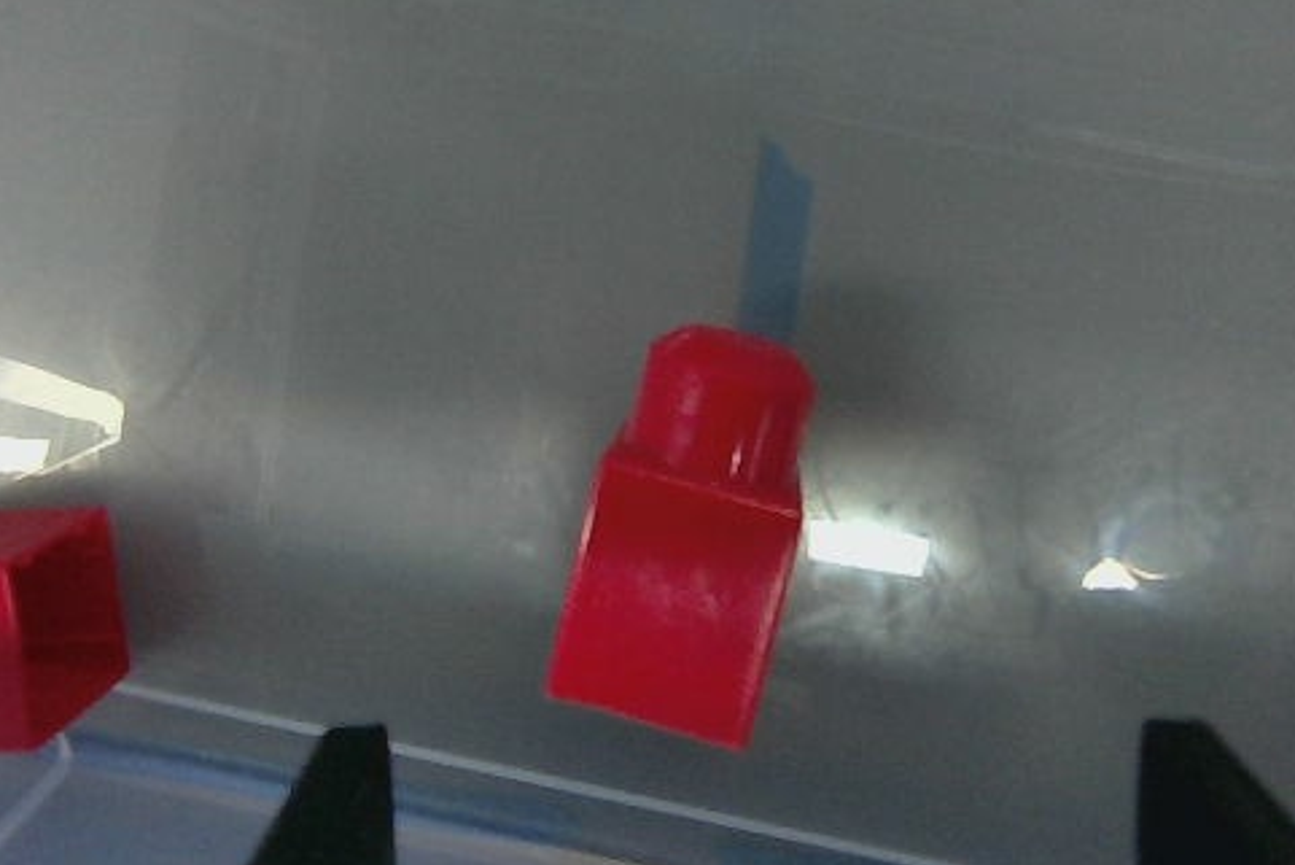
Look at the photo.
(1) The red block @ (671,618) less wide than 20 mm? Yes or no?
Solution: no
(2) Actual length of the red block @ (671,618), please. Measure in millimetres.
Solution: 59 mm
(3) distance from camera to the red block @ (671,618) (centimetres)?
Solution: 18.3 cm
